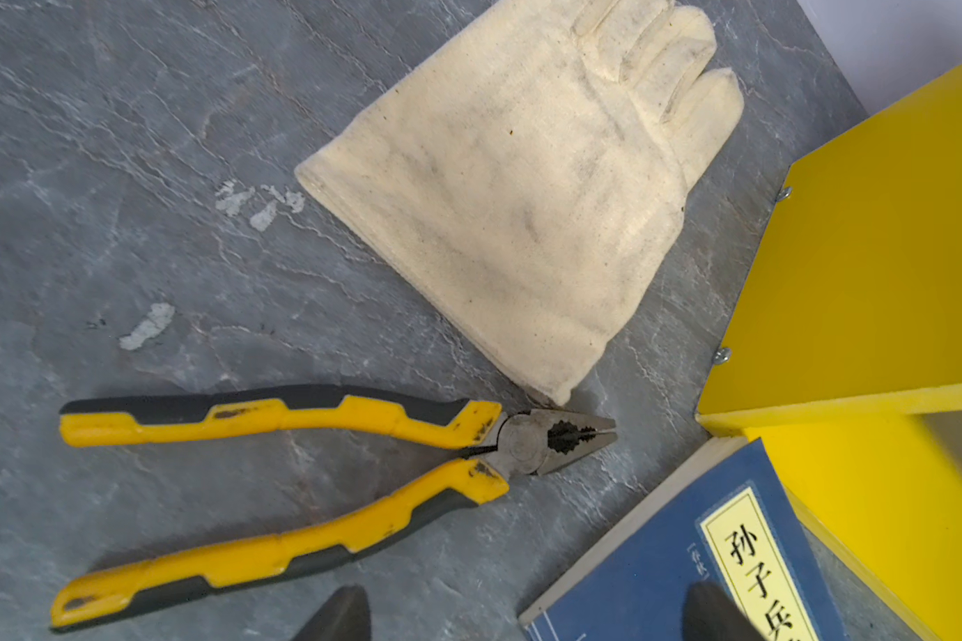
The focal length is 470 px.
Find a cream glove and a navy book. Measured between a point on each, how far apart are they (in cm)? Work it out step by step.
Cream glove: at (512, 175), depth ≈ 20.9 cm
Navy book: at (716, 527), depth ≈ 20.7 cm
Difference in the image plane ≈ 17.1 cm
Depth difference = 20.9 - 20.7 = 0.2 cm
Total distance = √(difference in the image plane² + depth difference²) = √(17.1² + 0.2²) = 17.1 cm
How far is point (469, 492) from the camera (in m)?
0.161
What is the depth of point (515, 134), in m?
0.214
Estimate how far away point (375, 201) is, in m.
0.176
